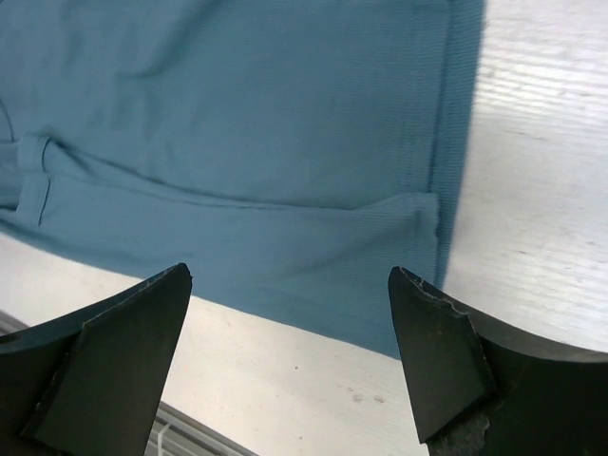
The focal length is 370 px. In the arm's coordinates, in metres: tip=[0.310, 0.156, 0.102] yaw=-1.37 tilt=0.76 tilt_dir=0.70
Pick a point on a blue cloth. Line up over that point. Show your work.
Blue cloth: pixel (271, 144)
Where the gripper would land: (354, 230)
Error right in the picture ≈ -0.056 m
Error up in the picture ≈ 0.051 m
Picture right, in the arm's axes = (cos(yaw), sin(yaw)) = (cos(-1.37), sin(-1.37)) = (0.199, -0.980)
Picture up, in the arm's axes = (-sin(yaw), cos(yaw)) = (0.980, 0.199)
Move = error right × picture right + error up × picture up = -0.056 × (0.199, -0.980) + 0.051 × (0.980, 0.199) = (0.039, 0.065) m
Target = tip + move = (0.310, 0.156) + (0.039, 0.065) = (0.349, 0.221) m
Length of the move = √(0.039² + 0.065²) = 0.076 m
Lined up to begin with (within 0.02 m)? 0.076 ≥ 0.02, so no
